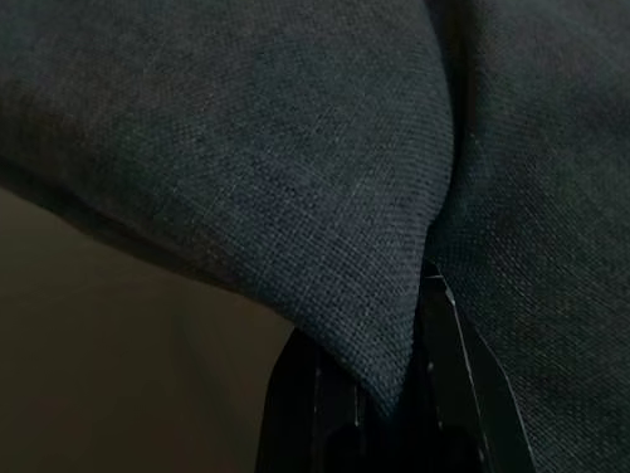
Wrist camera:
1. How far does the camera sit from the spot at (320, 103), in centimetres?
8.6 centimetres
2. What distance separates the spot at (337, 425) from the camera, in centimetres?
6.6 centimetres
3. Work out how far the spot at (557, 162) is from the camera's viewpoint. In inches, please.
3.9 inches
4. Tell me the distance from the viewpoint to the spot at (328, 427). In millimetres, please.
66 millimetres
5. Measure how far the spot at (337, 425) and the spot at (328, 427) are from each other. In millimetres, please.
1 millimetre
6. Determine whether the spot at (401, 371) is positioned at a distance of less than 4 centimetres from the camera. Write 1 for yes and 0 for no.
0
